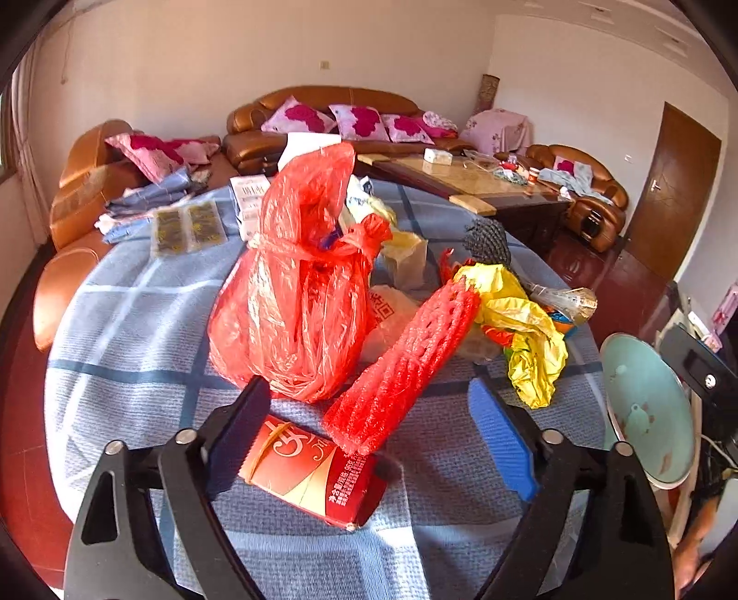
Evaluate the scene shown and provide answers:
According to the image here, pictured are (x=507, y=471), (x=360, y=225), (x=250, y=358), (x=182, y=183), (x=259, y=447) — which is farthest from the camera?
(x=182, y=183)

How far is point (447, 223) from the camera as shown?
378 millimetres

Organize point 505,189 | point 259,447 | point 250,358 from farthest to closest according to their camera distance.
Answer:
point 505,189 → point 250,358 → point 259,447

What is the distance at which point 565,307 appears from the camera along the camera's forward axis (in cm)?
20.6

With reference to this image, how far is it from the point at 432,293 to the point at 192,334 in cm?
21.2

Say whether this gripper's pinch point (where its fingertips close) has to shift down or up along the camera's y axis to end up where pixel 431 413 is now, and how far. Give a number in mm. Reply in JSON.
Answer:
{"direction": "down", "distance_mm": 35}

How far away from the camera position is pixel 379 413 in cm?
12.5

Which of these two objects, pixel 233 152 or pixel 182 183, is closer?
pixel 182 183

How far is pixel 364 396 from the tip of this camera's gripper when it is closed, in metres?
0.009

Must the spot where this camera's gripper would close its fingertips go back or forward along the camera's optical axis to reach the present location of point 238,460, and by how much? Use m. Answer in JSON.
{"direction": "back", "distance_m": 0.056}

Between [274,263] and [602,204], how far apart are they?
2876mm

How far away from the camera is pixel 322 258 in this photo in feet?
0.51

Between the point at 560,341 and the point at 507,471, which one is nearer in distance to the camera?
the point at 507,471

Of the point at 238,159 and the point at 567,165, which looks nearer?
the point at 238,159

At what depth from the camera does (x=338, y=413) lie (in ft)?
0.41

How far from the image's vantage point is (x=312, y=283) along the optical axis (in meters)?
0.15

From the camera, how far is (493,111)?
2.96 metres

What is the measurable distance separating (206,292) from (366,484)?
0.21 m

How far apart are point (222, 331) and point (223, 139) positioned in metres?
2.51

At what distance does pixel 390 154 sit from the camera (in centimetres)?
189.5

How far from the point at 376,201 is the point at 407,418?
7.79 inches

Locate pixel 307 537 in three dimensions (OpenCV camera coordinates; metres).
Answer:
(-0.030, 0.114, 0.101)

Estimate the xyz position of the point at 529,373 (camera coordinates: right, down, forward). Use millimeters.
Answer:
(106, 46, 163)

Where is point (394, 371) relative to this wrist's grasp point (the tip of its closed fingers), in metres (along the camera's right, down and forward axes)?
(0.012, -0.002, 0.003)

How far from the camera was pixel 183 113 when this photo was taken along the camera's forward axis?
5.289ft

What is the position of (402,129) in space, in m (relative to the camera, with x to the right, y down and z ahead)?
(0.295, -1.559, 2.199)

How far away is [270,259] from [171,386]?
0.11 meters
